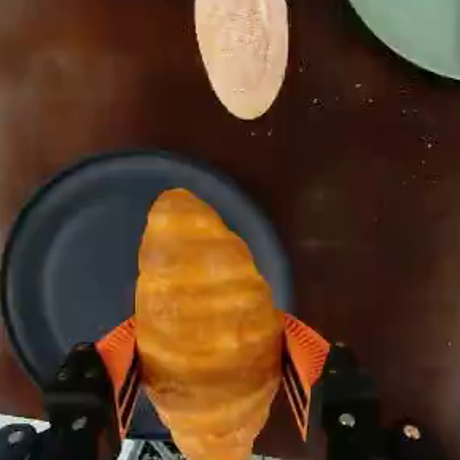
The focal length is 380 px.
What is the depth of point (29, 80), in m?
0.32
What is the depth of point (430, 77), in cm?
28.7
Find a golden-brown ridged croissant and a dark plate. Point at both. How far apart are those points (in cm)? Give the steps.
Golden-brown ridged croissant: pixel (207, 322), depth ≈ 15.4 cm
Dark plate: pixel (70, 269), depth ≈ 33.9 cm
Offset across the image ≈ 12.6 cm
Depth offset = 33.9 - 15.4 = 18.5 cm
Distance = sqrt(offset across the image^2 + depth offset^2) = sqrt(12.6^2 + 18.5^2) = 22.4 cm
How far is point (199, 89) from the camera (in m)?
0.31
